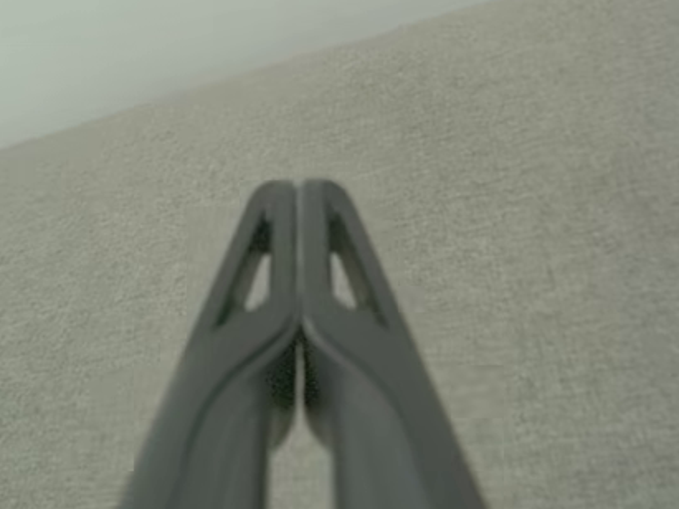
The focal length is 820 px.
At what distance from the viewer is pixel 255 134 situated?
1.417 ft

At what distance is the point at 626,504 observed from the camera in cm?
23.0

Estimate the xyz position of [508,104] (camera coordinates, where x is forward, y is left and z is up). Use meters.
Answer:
(0.368, -0.076, 0.069)

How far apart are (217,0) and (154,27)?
6.4cm

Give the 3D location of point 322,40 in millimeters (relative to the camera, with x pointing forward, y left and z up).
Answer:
(683, 15, 185)

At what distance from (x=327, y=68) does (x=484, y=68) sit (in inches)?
4.18

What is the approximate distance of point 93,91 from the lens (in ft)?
2.402

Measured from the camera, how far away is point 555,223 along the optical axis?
304 millimetres

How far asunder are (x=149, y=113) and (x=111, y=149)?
0.044 m

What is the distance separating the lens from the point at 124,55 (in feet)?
2.307

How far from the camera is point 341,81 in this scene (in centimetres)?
44.6

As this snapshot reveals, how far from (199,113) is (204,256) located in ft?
0.500

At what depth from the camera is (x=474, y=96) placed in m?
0.384

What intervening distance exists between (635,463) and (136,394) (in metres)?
0.178

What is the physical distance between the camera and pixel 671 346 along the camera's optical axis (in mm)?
255

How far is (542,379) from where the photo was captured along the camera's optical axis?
26.1cm

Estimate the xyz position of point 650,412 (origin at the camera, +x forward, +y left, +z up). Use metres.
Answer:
(0.243, -0.089, -0.045)
